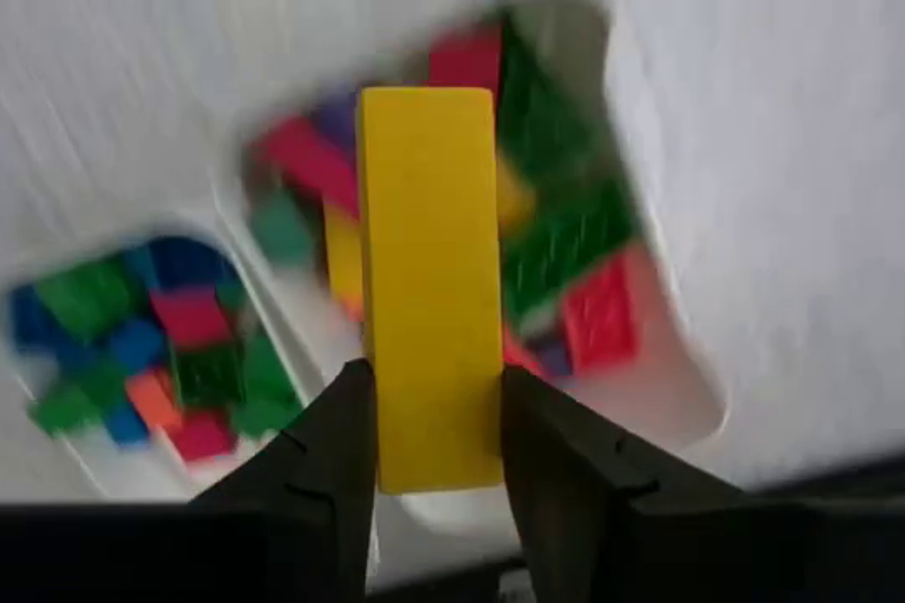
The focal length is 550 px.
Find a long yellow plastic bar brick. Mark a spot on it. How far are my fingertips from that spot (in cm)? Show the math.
Where the fingertips would meet: at (429, 394), depth ≈ 10.9 cm
Long yellow plastic bar brick: at (426, 285), depth ≈ 9.9 cm
Forward = object depth − fingertip depth = 9.9 − 10.9 = -1.0 cm
Right of the fingertips ≈ -0.2 cm
Down from the fingertips ≈ -2.1 cm
Distance = √(forward² + right² + down²) = √((-1.0)² + (-0.2)² + (-2.1)²) = 2.3 cm
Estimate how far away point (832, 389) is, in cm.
29.8
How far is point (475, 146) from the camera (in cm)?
9.9
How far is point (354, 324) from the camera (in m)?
0.259
